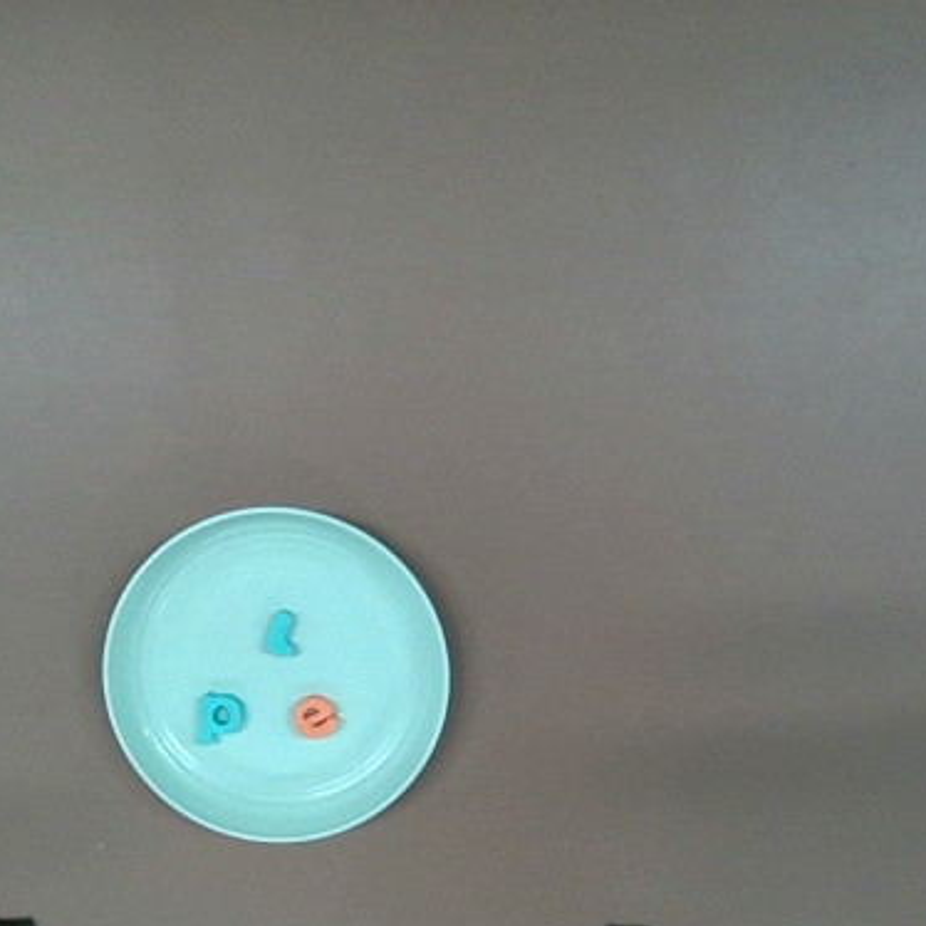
1. Can you estimate how wide the plate actually is?
About 7.9 in
